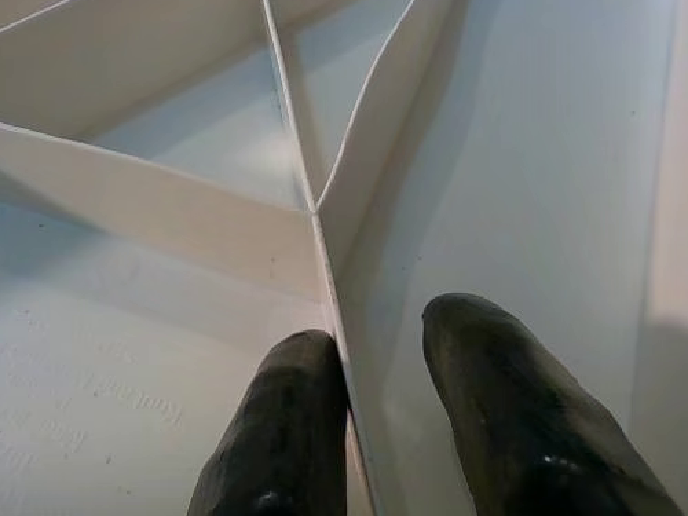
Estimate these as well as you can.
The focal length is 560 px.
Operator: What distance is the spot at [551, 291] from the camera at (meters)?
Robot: 0.128 m.
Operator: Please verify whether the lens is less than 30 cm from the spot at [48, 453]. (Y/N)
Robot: Y.
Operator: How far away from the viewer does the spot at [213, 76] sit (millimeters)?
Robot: 174 mm.
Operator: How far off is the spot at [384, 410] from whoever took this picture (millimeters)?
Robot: 111 mm.
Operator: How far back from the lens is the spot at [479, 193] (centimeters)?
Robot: 14.5 cm.
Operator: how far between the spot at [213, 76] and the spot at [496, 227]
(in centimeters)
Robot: 9.9 cm.
